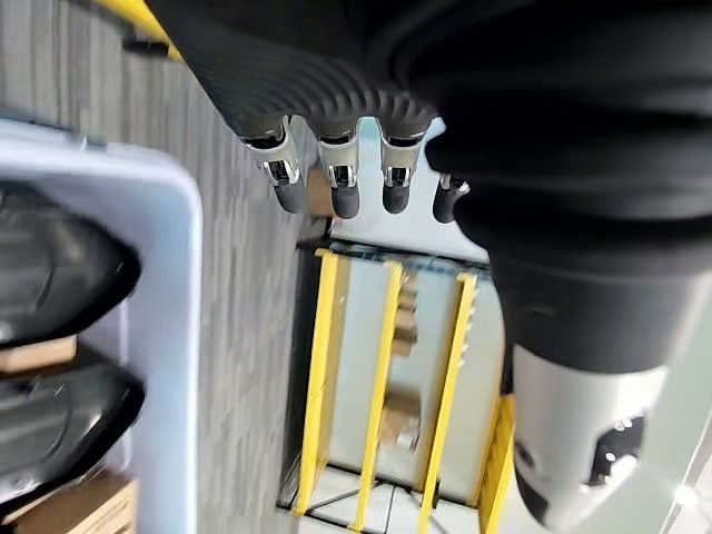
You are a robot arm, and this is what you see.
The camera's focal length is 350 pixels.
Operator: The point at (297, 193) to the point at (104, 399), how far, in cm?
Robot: 32 centimeters
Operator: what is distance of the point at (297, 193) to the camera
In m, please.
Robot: 0.18 meters
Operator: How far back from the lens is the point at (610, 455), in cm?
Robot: 8 centimeters
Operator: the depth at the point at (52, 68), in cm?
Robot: 59 centimeters
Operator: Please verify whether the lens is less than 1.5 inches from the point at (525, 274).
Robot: No
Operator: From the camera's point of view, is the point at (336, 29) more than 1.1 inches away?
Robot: Yes
